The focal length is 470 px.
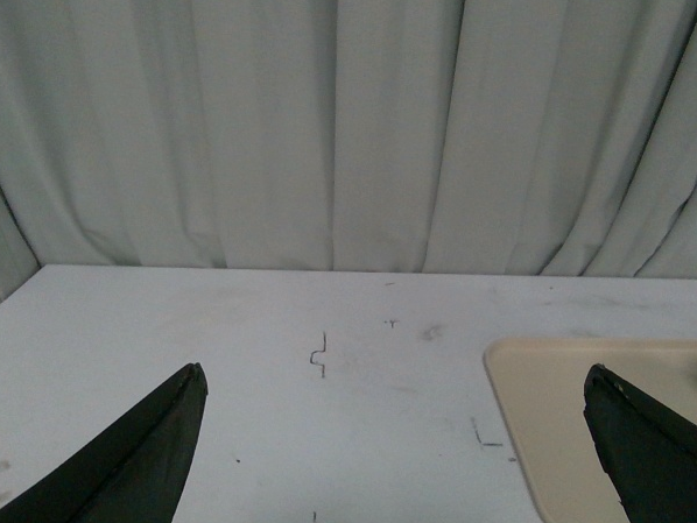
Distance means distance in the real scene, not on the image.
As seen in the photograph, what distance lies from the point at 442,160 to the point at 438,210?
6.4cm

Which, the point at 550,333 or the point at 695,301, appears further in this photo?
the point at 695,301

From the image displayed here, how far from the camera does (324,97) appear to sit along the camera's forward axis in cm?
48.8

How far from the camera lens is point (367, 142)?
0.508 metres

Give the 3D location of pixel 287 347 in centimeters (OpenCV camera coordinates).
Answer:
(-6.5, 9.2, 49.4)

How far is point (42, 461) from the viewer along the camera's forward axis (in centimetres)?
36.6

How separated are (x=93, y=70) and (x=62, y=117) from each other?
0.264ft

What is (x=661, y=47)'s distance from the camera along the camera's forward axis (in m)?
0.455

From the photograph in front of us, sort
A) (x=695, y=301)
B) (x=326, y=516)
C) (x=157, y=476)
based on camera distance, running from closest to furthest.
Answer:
(x=157, y=476), (x=326, y=516), (x=695, y=301)

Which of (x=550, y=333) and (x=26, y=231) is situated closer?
(x=550, y=333)

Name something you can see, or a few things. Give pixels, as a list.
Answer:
- plate (554, 426)

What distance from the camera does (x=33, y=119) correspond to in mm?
500

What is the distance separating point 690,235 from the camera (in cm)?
57.5

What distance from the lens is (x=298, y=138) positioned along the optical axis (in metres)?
0.510

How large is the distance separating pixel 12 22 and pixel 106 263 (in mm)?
296

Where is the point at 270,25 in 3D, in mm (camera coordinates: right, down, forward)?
(-74, -227, 446)

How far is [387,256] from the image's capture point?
60.9 centimetres

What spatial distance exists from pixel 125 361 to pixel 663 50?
0.620 meters
